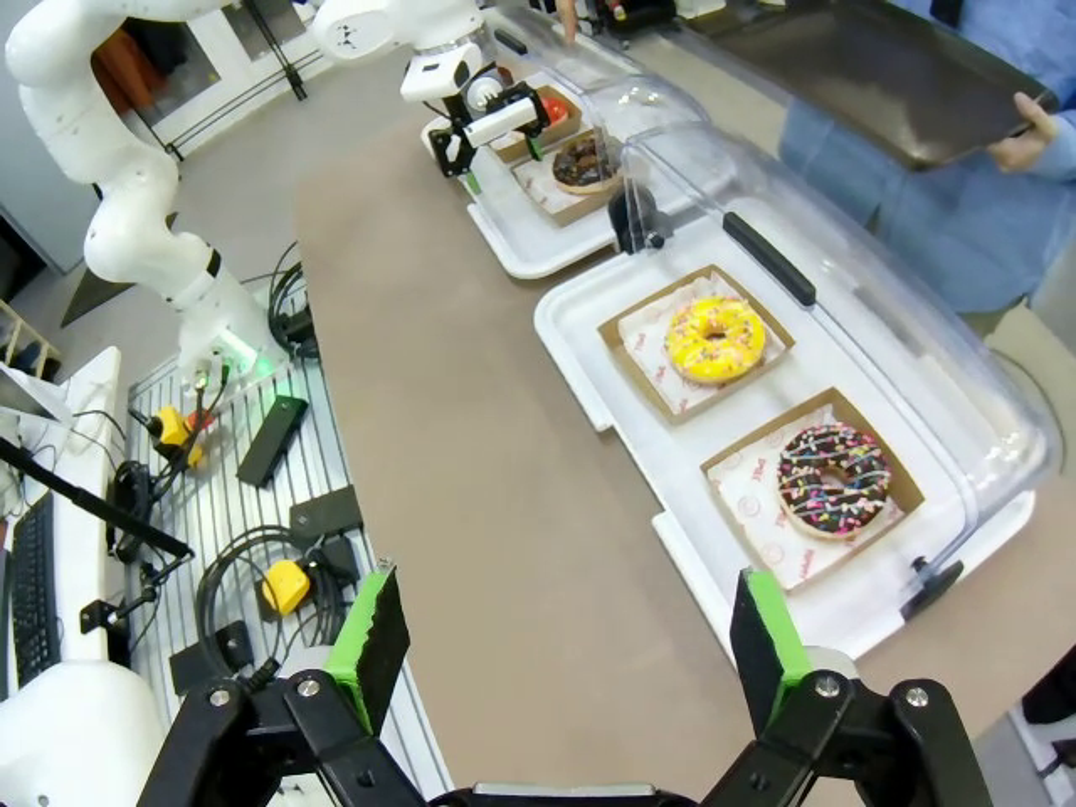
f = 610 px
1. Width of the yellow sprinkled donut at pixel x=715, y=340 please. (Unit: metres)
approx. 0.092 m
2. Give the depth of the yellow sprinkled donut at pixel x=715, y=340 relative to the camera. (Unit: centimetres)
approx. 54.1 cm
